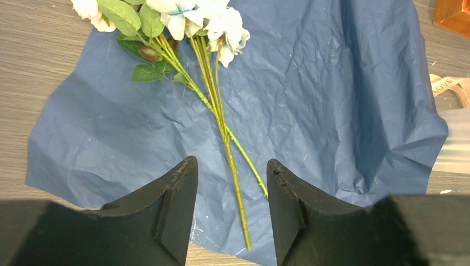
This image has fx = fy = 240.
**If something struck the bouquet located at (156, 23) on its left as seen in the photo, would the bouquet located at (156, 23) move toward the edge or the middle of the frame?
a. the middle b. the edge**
a

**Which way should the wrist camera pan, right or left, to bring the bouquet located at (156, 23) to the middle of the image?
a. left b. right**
a

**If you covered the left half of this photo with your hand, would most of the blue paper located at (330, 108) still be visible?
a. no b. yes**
b

